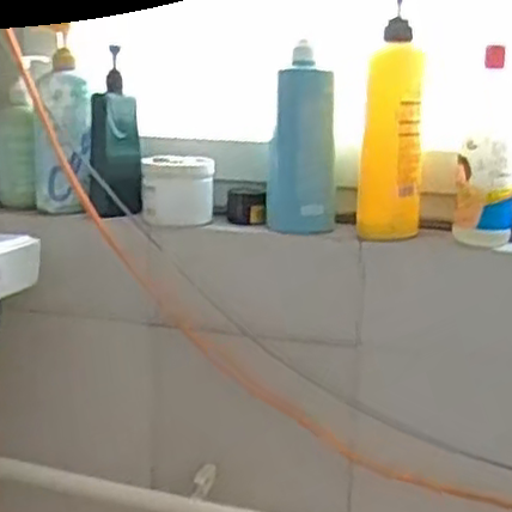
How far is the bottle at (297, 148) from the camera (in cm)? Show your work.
Endpoints: (302, 39), (300, 233)
Physical span ≈ 21.9 cm
Span in the image = √((302 - 300)² + (233 - 39)²) = 194 px
Focal length ≈ 820 px
Depth = focal length × physical span / span in the image = 820 × 21.9 / 194 = 92.6 cm
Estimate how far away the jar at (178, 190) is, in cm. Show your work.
Endpoints: (141, 190), (214, 190)
Physical span ≈ 8.5 cm
Span in the image = 214 - 141 = 73 px
Depth = focal length × physical span / span in the image = 820 × 8.5 / 73 = 95.5 cm
